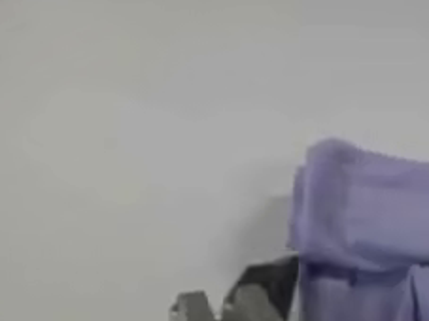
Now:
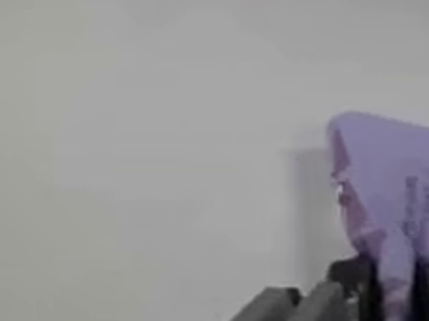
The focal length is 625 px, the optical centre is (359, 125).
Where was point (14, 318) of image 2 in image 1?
out of view
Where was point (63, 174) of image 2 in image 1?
[139, 255]
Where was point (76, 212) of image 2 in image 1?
[162, 295]
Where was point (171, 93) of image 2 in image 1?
[223, 146]
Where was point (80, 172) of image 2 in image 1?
[155, 250]
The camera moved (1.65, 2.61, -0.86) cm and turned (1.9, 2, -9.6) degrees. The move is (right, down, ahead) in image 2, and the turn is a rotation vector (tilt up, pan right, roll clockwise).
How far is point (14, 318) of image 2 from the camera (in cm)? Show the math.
In image 1: out of view, so can't triangulate
Estimated depth ≈ 21.1 cm
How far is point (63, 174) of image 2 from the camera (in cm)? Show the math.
In image 1: (139, 255)
Lens distortion: small
Corrected for the turn = (139, 255) rotated by (-1.9, -2, 9.6) degrees = (92, 237)
Disparity in y = 237 - 174 = 63 px
Pixels from centre = 237 - 125 = 112 px
Depth = (focal length × move down - pixels from centre × move ahead) / disparity = (625 × 2.61 - 112 × (-0.86)) / 63 = (1631.25 - (-96.32)) / 63 = 1727.57 / 63 = 27.4 cm
